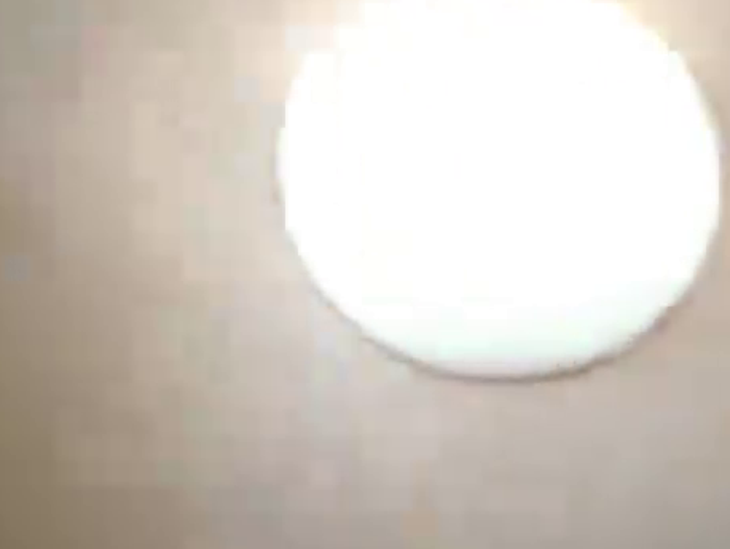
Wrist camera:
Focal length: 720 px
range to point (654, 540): 3.2 inches
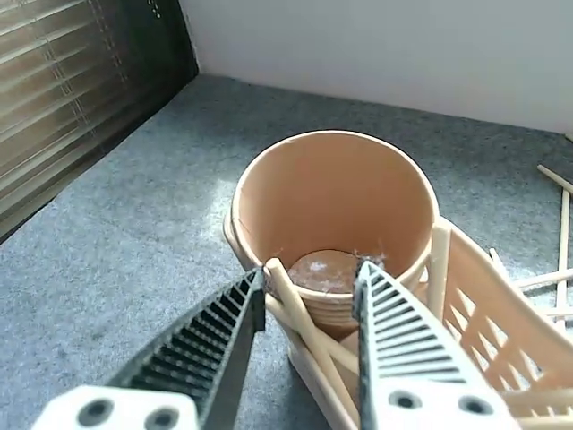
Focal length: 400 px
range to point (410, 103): 22.2 inches
